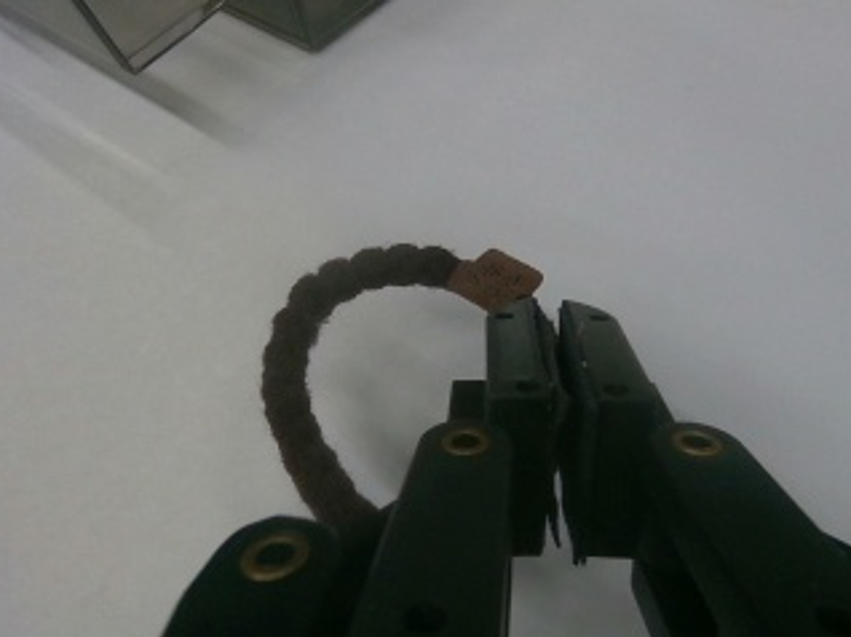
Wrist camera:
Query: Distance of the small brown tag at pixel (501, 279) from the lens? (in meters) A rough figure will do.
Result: 0.11
